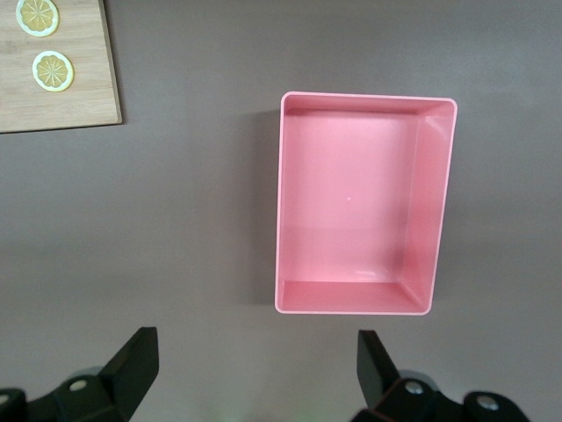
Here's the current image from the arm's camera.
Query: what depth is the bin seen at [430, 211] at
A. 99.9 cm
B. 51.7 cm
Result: B
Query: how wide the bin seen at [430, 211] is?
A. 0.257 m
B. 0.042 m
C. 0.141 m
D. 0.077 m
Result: A
